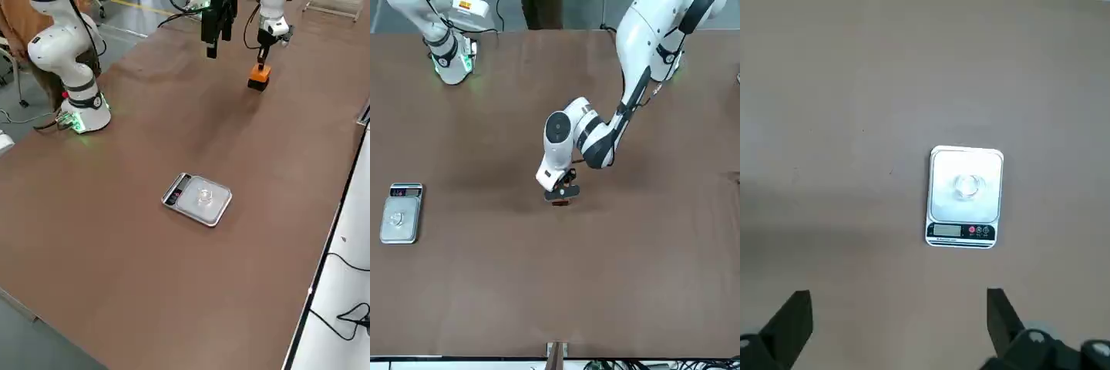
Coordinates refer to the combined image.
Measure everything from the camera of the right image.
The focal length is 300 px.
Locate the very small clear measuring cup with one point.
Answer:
[967, 186]

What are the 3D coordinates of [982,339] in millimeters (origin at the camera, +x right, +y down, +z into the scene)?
(124, 335, 644)

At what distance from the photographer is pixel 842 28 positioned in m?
0.58

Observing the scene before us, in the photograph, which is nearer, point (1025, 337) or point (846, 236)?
point (1025, 337)

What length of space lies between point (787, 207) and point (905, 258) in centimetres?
26.4

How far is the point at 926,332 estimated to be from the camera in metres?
0.63

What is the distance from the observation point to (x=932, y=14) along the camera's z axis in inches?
23.17

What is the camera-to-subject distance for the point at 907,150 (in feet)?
1.99

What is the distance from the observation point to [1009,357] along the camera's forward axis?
0.287ft

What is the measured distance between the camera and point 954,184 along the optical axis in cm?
58.6

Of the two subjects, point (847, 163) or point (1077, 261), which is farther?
point (1077, 261)

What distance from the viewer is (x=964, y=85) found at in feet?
1.98

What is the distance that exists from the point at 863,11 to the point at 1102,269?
72.9cm

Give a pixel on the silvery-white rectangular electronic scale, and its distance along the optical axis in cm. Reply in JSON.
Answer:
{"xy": [963, 230], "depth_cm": 60.5}

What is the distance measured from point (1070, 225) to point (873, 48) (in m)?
0.55

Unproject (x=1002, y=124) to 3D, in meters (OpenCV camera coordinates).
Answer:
(0.158, -0.124, 0.614)

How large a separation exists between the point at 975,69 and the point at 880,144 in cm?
24.4

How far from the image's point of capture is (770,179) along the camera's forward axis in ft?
1.94

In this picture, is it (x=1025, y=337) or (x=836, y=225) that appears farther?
(x=836, y=225)
